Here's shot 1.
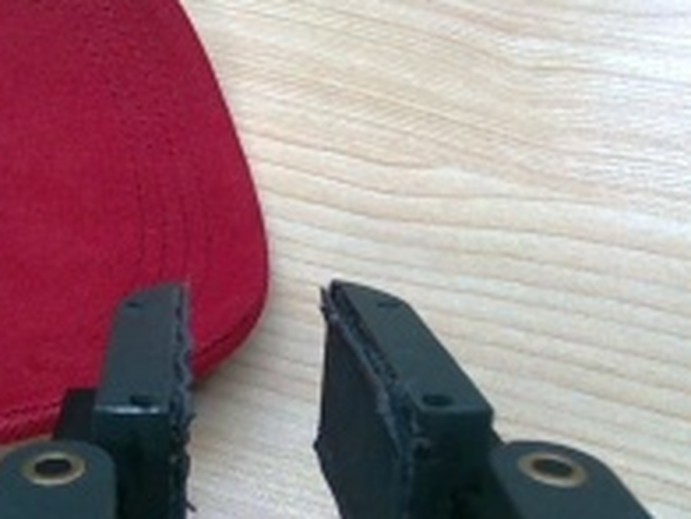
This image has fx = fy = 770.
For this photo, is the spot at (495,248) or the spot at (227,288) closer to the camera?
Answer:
The spot at (227,288).
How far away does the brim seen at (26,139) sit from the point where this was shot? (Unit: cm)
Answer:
18.3 cm.
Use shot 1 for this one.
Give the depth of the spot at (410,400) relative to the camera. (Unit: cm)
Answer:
7.7 cm.
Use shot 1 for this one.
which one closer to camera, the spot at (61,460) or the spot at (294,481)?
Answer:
The spot at (61,460).
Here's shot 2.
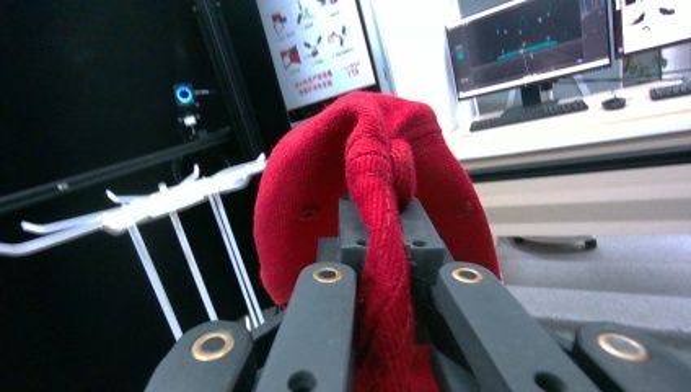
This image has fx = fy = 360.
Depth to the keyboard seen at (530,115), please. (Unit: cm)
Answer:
149.7 cm.
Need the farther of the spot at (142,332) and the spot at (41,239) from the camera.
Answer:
The spot at (142,332).
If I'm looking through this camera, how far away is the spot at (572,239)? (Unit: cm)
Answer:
172.3 cm.
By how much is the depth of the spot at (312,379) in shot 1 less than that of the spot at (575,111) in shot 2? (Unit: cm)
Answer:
120.9 cm.
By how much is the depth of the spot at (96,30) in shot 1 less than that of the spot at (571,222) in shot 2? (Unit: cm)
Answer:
108.8 cm.
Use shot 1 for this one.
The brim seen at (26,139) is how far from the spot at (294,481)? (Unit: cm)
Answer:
10.7 cm.
